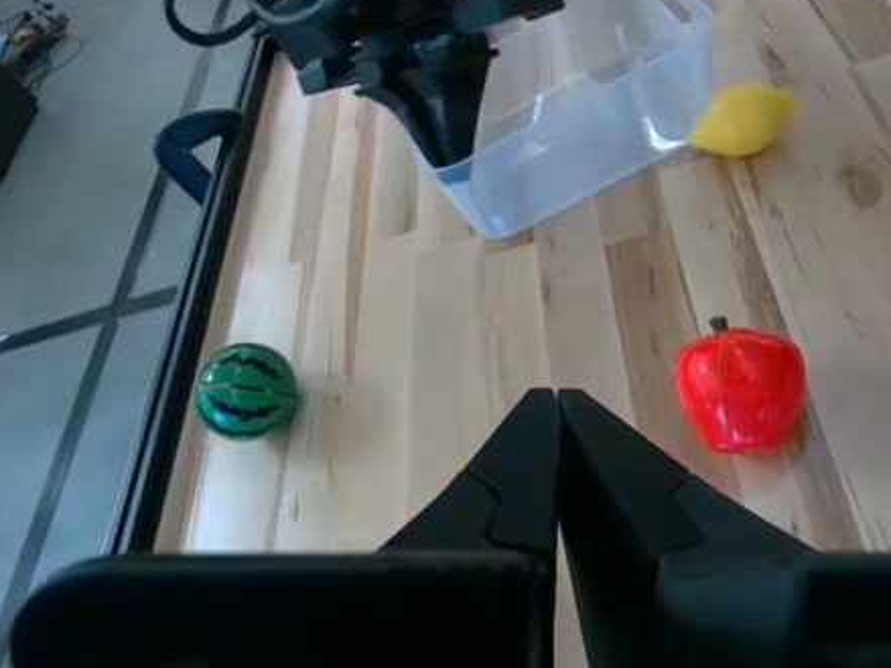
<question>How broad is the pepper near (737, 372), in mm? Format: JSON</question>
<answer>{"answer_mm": 57}</answer>
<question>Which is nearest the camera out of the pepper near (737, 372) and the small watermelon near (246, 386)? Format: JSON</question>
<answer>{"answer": "pepper"}</answer>
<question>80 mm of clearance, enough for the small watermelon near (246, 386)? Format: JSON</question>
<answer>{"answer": true}</answer>
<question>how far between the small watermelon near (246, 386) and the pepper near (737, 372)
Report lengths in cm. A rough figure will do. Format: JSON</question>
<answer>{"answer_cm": 28}</answer>
